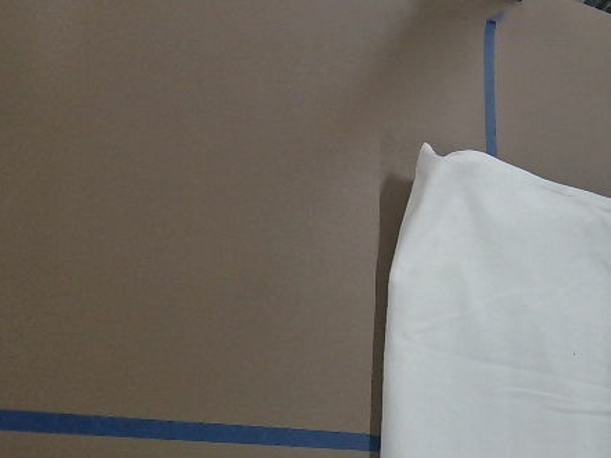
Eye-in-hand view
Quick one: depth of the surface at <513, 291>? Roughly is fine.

455 millimeters

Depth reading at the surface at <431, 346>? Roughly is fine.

418 millimeters

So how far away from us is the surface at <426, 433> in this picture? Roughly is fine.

397 millimeters

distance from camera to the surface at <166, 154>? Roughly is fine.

400 millimeters

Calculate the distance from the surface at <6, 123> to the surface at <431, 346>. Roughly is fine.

288 millimeters

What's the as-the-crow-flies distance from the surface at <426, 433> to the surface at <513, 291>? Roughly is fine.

125 millimeters

